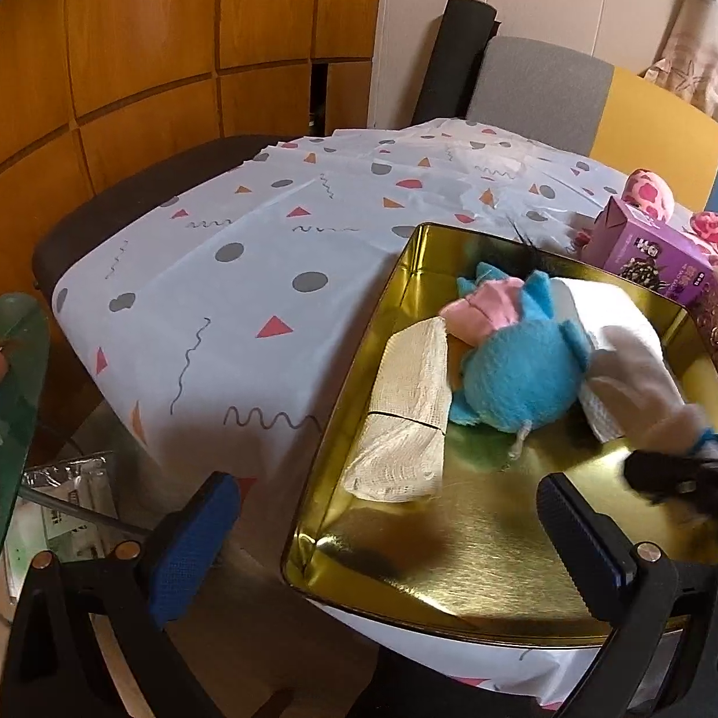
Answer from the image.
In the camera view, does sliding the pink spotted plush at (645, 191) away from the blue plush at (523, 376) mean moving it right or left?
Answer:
right
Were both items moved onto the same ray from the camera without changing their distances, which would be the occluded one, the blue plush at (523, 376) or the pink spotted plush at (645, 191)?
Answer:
the pink spotted plush
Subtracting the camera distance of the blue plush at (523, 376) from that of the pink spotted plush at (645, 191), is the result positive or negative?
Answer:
positive
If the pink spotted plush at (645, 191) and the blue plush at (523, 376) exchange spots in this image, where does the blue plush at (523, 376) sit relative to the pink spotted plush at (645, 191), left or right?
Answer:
right
